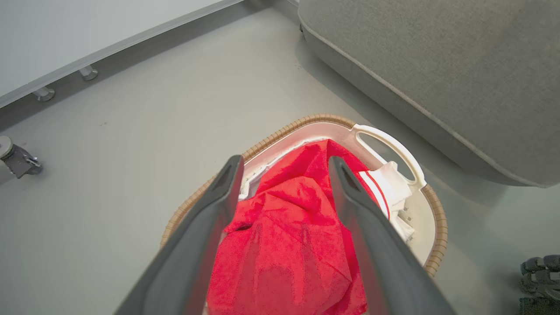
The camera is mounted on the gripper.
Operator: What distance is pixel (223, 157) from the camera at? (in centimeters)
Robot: 40.7
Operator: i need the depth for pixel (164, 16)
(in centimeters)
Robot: 48.5
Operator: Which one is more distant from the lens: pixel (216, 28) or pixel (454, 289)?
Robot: pixel (216, 28)
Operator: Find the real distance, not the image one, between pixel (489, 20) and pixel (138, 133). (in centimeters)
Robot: 55.8
